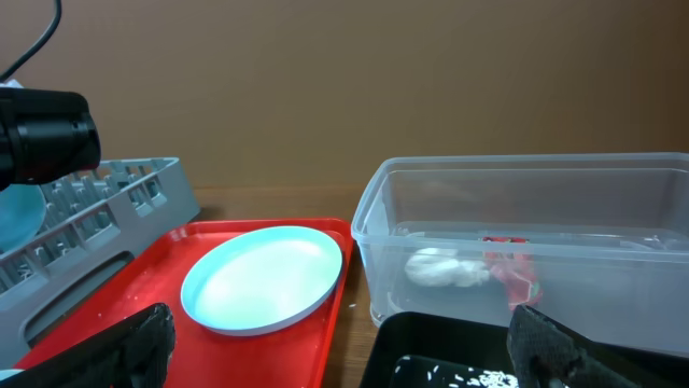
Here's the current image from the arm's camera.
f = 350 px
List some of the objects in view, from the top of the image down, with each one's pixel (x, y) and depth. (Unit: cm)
- gray dish rack: [97, 221]; 44.5 cm
- clear plastic bin: [600, 243]; 37.8 cm
- light blue plate: [262, 281]; 40.7 cm
- black tray: [479, 346]; 26.4 cm
- red tray: [296, 356]; 30.8 cm

